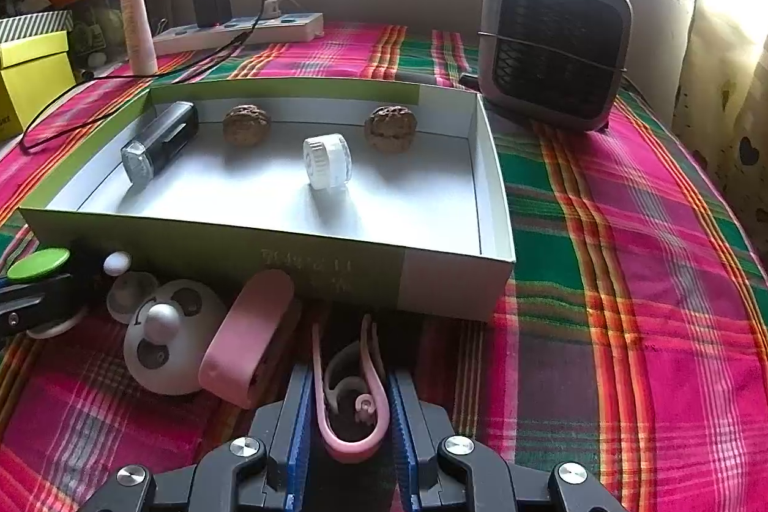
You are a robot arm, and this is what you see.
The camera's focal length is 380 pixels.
Input: If the two vertical halves of the frame changed places, would the part of the bright checked cloth located at (636,351) be found to the right of the centre line?
Output: No
Input: Which side, right or left, should the arm veer to avoid clipping the bright checked cloth located at (636,351)?
Output: Left
Input: Someone sharing the camera's viewpoint is told to glance toward the pink clip located at (242,359). With 12 o'clock straight ahead, should they glance nearer 9 o'clock or 3 o'clock?
Output: 9 o'clock
